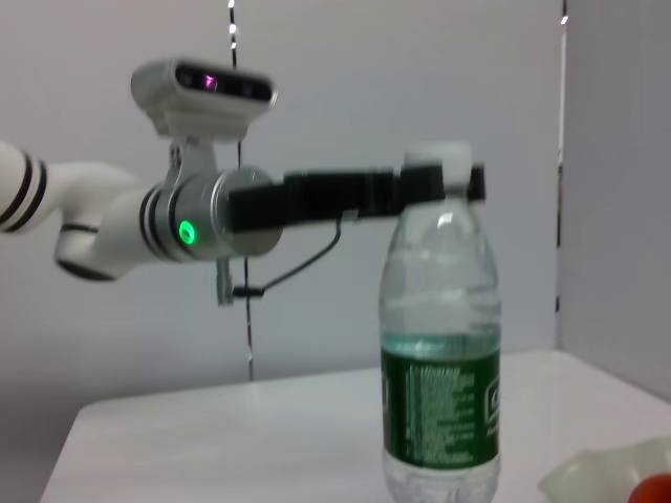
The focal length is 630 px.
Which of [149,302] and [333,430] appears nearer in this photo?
[333,430]

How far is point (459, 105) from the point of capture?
0.767 m

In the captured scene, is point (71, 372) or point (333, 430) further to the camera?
point (71, 372)

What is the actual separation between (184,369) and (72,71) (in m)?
0.355

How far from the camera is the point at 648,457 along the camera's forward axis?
0.436 m

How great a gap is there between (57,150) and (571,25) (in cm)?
60.6

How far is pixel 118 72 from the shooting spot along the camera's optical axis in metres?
0.693

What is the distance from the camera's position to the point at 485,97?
771 mm

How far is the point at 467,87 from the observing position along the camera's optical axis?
76.5 centimetres

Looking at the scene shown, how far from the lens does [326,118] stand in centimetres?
74.2

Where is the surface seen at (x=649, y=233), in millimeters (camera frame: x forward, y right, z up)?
(663, 318, 21)

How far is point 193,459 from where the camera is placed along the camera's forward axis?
566mm

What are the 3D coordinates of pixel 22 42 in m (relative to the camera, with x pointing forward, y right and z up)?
(0.670, -0.335, 0.221)

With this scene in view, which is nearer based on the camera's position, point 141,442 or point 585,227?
point 141,442

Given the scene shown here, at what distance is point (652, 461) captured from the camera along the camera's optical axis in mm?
435

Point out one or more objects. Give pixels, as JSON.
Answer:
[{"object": "bottle", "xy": [440, 355]}]

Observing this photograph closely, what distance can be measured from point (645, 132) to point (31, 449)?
29.81 inches

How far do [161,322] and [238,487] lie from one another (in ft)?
0.942
